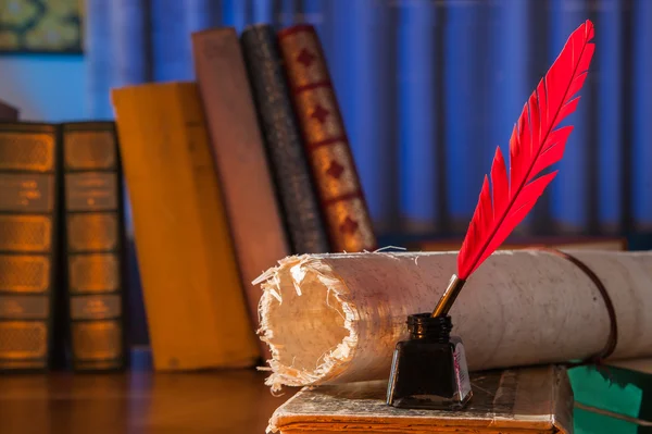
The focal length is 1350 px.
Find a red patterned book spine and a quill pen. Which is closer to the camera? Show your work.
Red patterned book spine: pixel (326, 140), depth ≈ 115.0 cm
Quill pen: pixel (525, 161), depth ≈ 78.4 cm
Depths: 78.4 < 115.0
Answer: quill pen
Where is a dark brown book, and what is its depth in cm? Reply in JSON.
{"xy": [93, 246], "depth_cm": 113.6}
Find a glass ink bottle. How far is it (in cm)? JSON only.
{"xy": [429, 367], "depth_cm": 77.3}
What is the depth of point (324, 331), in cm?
85.4
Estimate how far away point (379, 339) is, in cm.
81.5
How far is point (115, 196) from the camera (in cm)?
114.3
